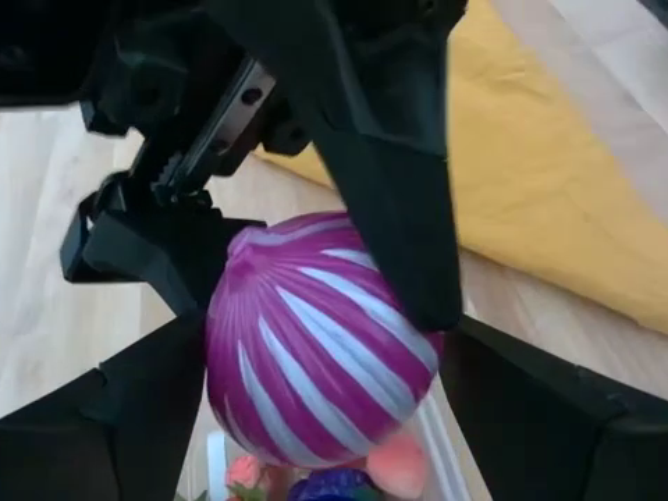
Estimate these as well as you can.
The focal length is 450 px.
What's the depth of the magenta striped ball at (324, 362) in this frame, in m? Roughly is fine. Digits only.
0.08

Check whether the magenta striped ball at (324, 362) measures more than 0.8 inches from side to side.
yes

